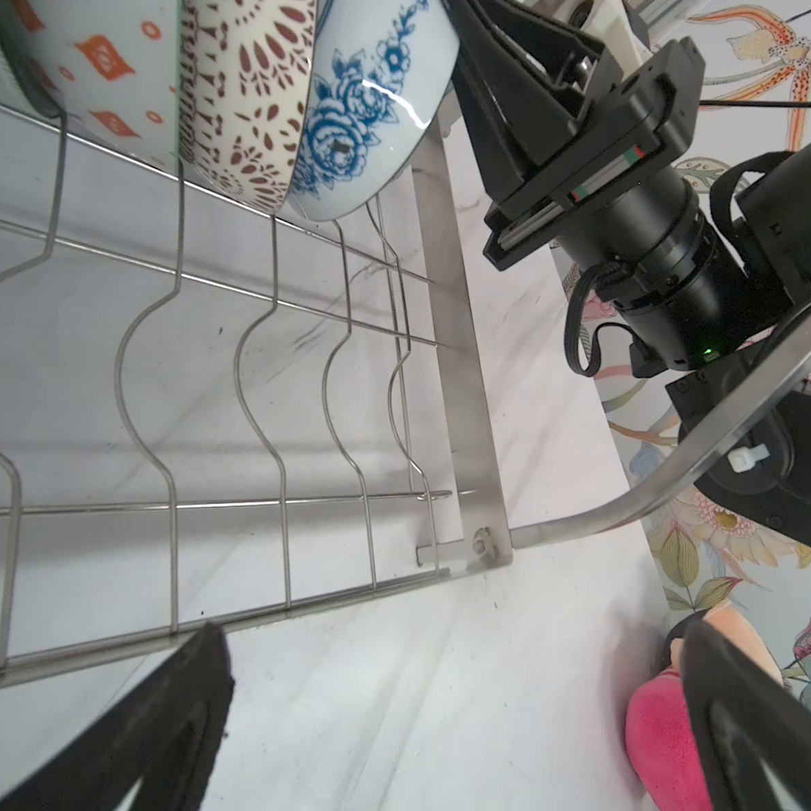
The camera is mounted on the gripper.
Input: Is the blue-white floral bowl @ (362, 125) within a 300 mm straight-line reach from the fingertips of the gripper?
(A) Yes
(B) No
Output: A
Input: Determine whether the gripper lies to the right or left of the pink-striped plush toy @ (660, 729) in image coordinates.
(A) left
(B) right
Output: A
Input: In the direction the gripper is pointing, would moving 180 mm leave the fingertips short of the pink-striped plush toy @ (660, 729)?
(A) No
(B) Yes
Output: A
